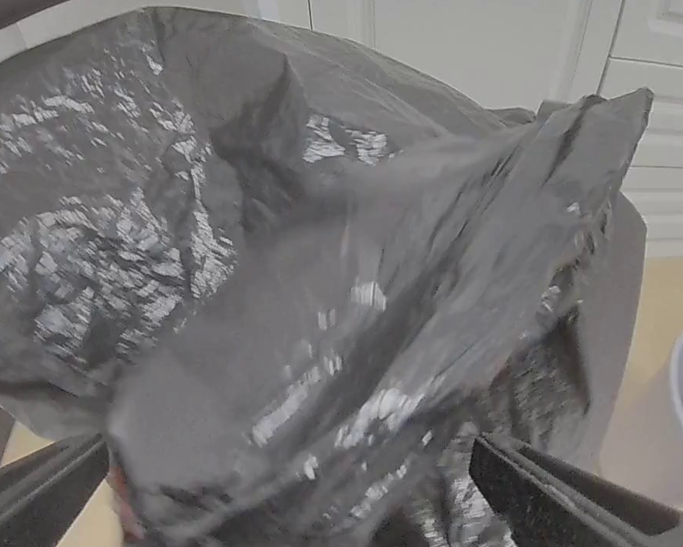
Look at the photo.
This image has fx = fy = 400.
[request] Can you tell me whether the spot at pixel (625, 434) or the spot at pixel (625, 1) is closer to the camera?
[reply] spot at pixel (625, 1)
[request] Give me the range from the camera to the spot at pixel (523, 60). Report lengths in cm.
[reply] 46.5
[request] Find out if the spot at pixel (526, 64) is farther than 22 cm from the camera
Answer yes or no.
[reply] Yes
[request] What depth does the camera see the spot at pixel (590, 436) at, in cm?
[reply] 17.8
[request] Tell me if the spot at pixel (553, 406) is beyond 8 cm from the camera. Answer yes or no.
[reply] Yes
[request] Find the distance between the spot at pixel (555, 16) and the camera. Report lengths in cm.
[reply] 41.7
